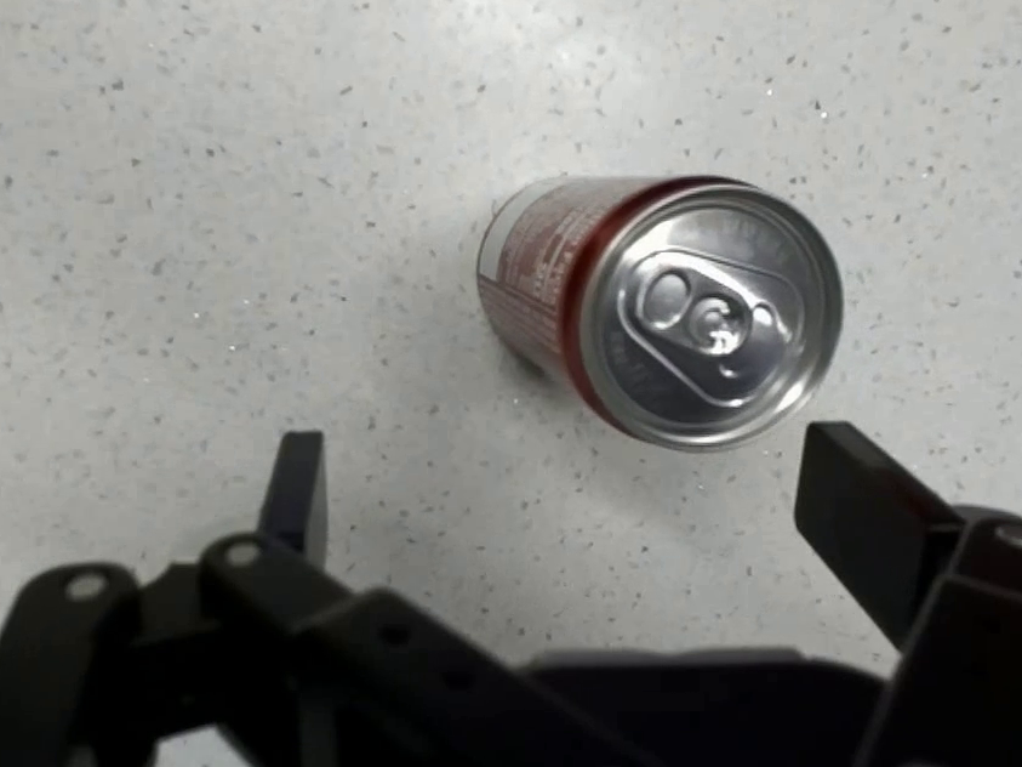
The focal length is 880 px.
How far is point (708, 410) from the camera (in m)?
0.181
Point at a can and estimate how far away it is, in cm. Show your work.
Position in the image: (661, 282)
Endpoints: (660, 177), (660, 443)
Span in pixels = 443 − 177 = 266 px
Real span ≈ 5.4 cm
Depth = focal length × real span / span in pixels = 880 × 5.4 / 266 = 17.9 cm
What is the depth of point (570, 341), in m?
0.179
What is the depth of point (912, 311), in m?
0.293
